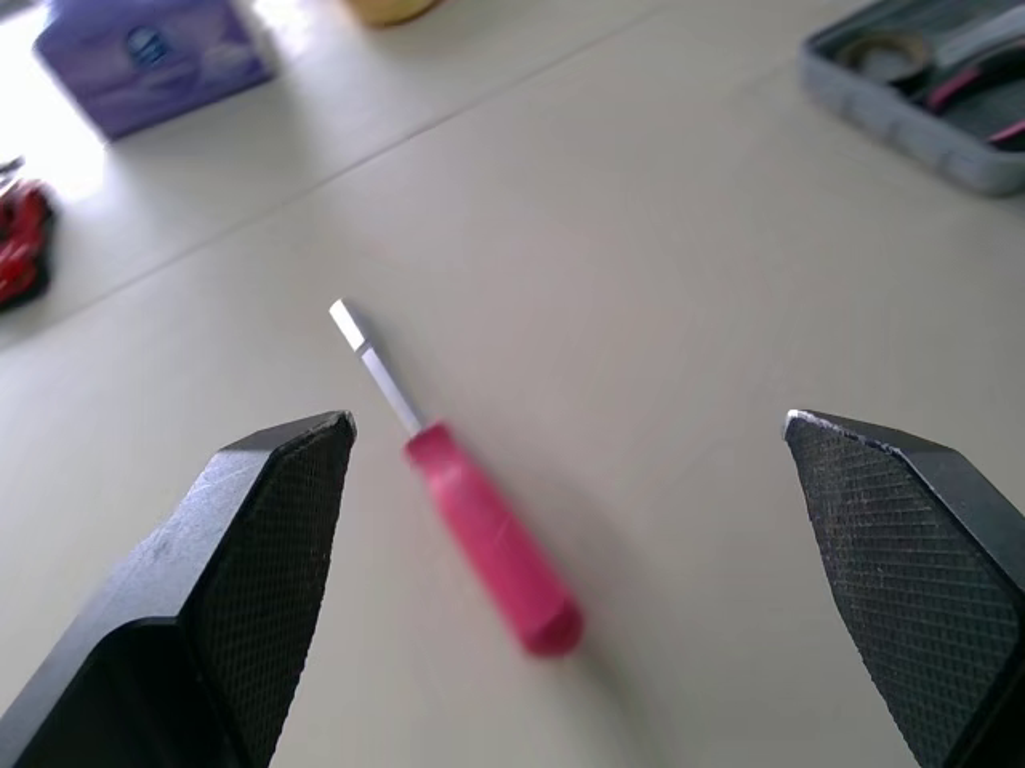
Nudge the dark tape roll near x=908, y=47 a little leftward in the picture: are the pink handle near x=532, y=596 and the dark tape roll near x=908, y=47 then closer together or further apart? closer together
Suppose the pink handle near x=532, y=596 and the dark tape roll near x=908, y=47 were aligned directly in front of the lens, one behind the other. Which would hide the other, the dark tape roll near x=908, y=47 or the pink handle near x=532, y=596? the pink handle
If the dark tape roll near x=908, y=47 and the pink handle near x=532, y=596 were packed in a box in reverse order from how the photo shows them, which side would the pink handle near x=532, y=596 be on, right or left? right
